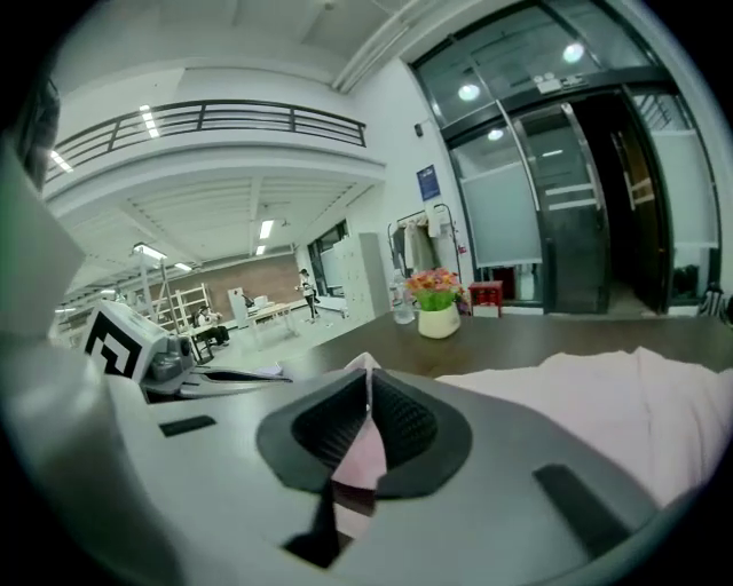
1. What is the direct line distance between the point at (369,303) and the point at (439,168)?
a. 2.42 meters b. 5.90 meters c. 3.78 meters d. 1.55 meters
a
2. When you look at this picture and think about how far things are from the camera, which would you say is nearer, the point at (411,134) or the point at (360,284)?
a. the point at (360,284) b. the point at (411,134)
b
3. Is the point at (457,139) out past 4 meters from the camera?
a. Yes b. No
b
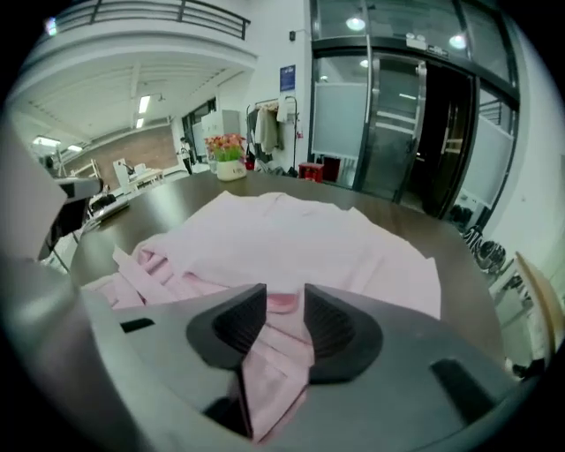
4. What is the direct line distance between the point at (299,175) and the point at (406,237)?
a. 11.38 meters b. 6.32 meters c. 1.95 meters d. 3.51 meters
c
5. When you look at this picture and think about how far things are from the camera, which would you say is nearer, the point at (380,152) or the point at (267,230)?
a. the point at (380,152) b. the point at (267,230)
b
6. Is the point at (340,163) out past 1 meter from the camera?
a. No b. Yes
b
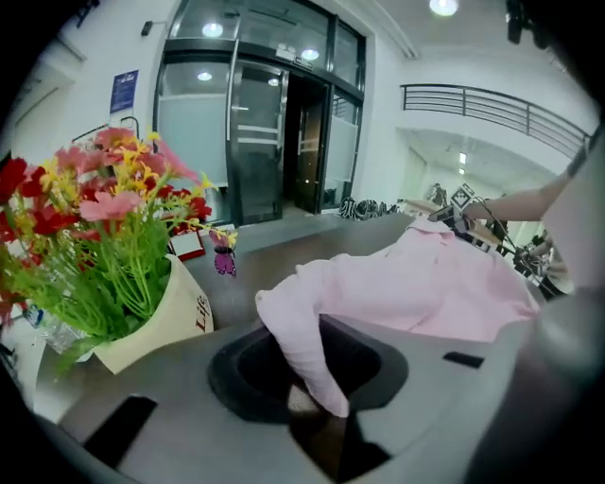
7. What is the direct line distance between the point at (182,323) and the point at (233,302)?
a. 0.19 meters b. 0.09 meters
b
8. When you look at this picture and think about how far things are from the camera, which would you say is nearer, the point at (330,150) or the point at (291,206)?
a. the point at (330,150) b. the point at (291,206)
a
9. Is the point at (182,323) out past 0.04 meters from the camera?
a. No b. Yes
b
